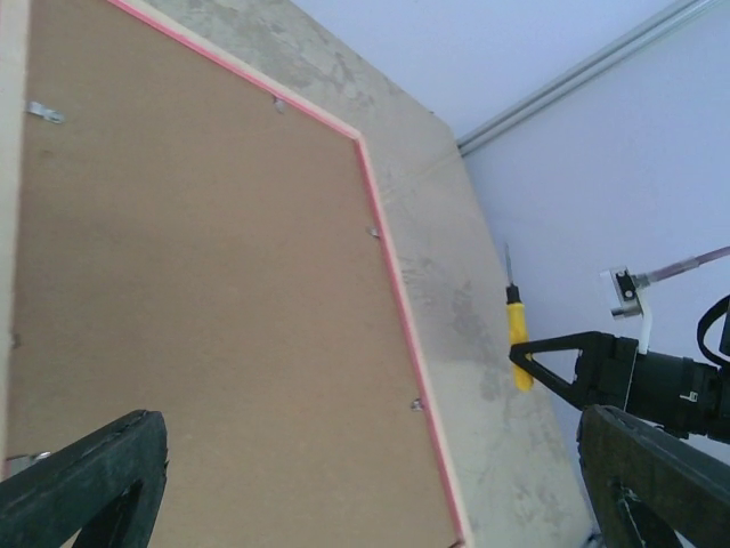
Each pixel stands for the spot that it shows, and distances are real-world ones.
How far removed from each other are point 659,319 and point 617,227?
0.157 meters

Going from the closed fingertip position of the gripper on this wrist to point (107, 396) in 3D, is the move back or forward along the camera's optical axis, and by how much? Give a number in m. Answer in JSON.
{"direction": "forward", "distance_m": 0.113}

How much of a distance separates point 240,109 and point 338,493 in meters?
0.309

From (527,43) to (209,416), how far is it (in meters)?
0.729

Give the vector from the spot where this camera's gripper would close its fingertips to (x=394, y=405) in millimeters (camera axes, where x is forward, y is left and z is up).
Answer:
(284, -22, -77)

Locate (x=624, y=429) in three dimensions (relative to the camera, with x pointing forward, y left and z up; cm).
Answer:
(7.8, -4.6, -2.7)

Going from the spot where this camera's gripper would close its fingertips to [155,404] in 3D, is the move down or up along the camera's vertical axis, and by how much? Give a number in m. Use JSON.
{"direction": "down", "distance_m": 0.031}

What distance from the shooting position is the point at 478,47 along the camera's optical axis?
2.267ft

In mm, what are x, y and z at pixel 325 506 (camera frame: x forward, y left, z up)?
(287, 27, -149)

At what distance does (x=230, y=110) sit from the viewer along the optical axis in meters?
0.363

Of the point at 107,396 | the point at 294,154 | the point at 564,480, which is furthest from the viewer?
the point at 564,480

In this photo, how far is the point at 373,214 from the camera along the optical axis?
47.2cm

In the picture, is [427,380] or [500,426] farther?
[500,426]

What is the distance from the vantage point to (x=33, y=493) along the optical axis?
60 millimetres

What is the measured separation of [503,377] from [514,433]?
72 mm

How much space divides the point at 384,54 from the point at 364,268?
0.404 meters

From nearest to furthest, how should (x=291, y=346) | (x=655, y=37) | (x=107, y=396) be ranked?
(x=107, y=396) → (x=291, y=346) → (x=655, y=37)

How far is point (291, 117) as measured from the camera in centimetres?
42.6

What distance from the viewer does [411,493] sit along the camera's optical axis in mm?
353

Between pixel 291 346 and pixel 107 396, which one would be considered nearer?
pixel 107 396

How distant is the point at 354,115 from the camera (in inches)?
21.86

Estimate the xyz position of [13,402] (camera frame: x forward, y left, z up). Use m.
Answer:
(0.185, 0.148, -0.053)

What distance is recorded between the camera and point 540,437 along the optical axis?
0.602 m

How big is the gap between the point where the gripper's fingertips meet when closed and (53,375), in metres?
0.173

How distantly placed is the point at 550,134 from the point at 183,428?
2.624 ft

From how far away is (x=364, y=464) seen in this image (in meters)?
0.329
